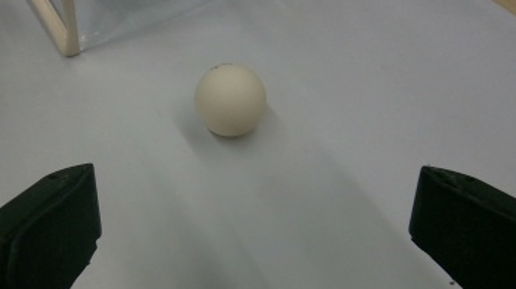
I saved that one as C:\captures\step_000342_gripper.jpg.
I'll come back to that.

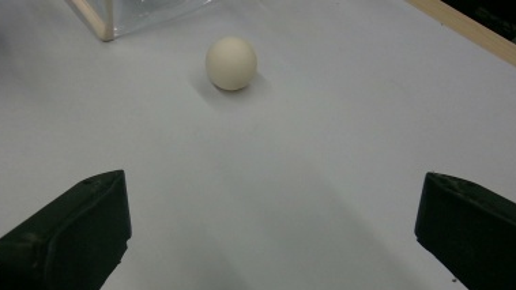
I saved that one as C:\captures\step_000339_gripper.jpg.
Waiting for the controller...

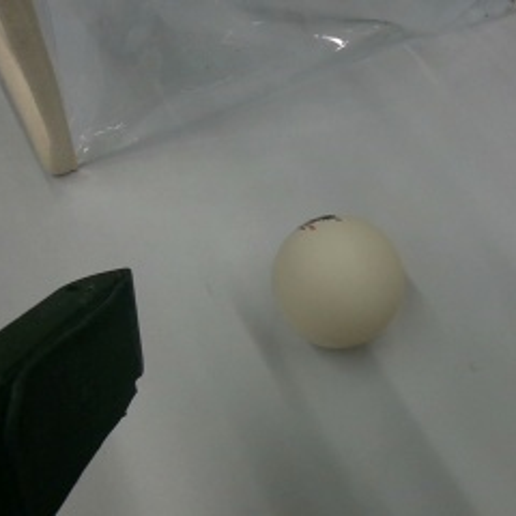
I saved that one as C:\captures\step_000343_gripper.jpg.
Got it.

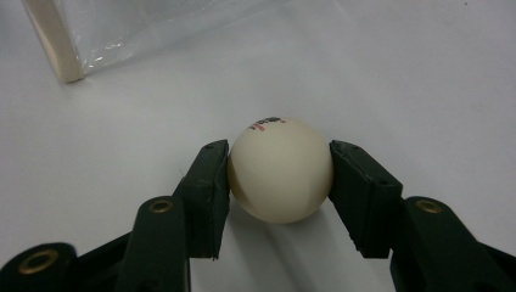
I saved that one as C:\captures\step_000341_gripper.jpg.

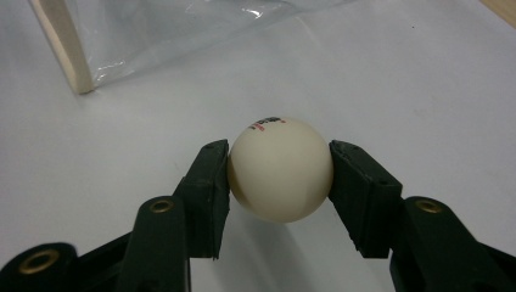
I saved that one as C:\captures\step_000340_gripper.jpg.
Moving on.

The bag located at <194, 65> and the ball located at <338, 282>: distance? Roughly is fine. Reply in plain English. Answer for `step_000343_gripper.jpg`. It comes to 14 centimeters.
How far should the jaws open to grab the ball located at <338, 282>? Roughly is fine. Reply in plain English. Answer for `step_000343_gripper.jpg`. Looks like 4 centimeters.
